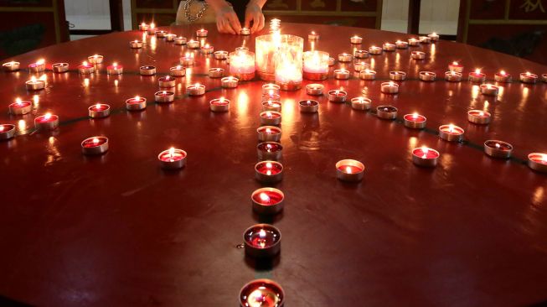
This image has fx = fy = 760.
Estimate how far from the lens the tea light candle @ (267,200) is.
I'd say 93.3 cm.
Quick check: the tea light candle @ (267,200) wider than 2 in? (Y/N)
N
